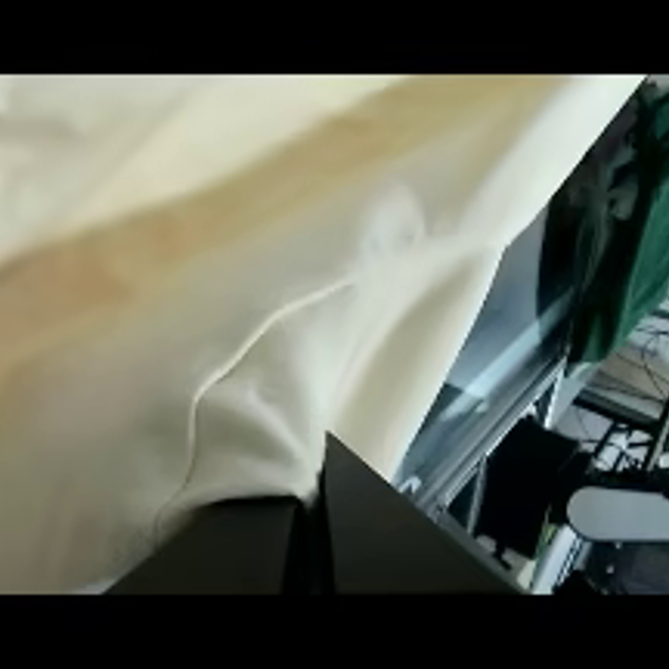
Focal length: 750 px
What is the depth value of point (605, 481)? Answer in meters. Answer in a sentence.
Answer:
Point (605, 481) sits 0.767 m from the camera.
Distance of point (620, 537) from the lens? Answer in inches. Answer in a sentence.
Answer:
Point (620, 537) is at a depth of 29.7 in.
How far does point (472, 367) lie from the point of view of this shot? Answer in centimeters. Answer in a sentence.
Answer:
Measured from the camera, point (472, 367) is 70.9 cm away.
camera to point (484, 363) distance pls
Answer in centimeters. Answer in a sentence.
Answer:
The camera sees point (484, 363) at a depth of 73.4 cm.
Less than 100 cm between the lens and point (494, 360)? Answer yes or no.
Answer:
Yes.
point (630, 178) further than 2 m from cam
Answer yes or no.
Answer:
No.
